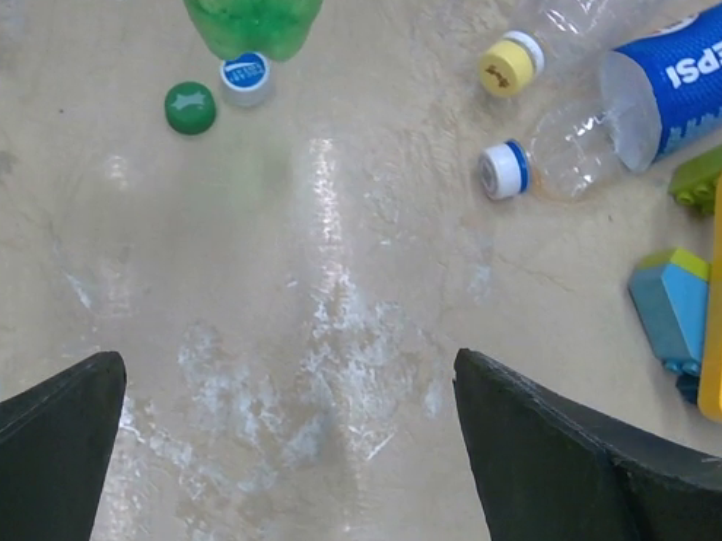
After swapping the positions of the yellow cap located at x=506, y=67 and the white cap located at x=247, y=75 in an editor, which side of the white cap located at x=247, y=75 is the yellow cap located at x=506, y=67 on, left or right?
left
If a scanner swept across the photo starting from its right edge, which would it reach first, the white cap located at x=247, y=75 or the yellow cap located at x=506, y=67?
the yellow cap
